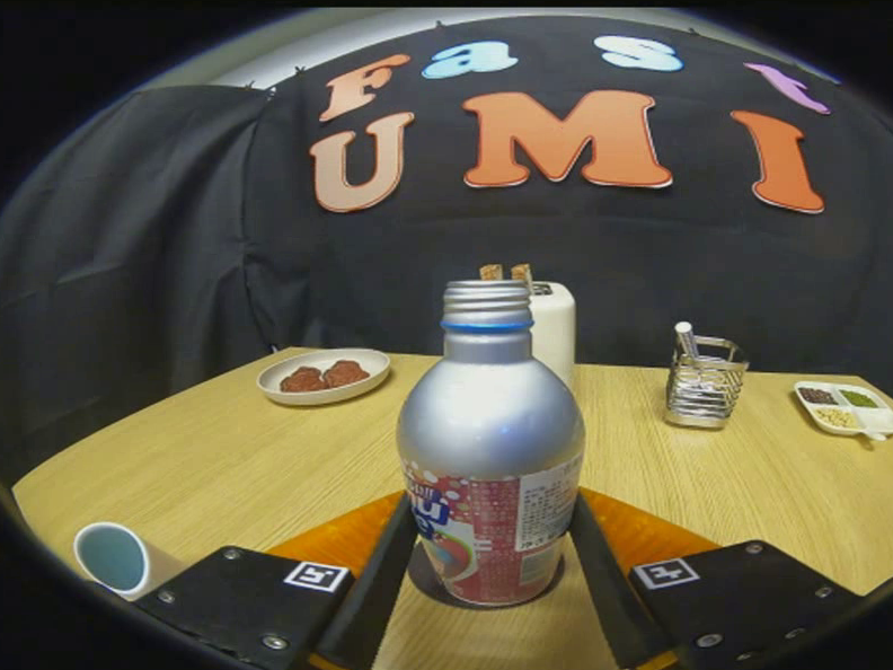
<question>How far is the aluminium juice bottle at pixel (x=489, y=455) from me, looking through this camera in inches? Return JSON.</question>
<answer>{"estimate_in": 4}</answer>
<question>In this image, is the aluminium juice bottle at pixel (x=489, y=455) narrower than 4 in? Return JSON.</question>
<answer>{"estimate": true}</answer>
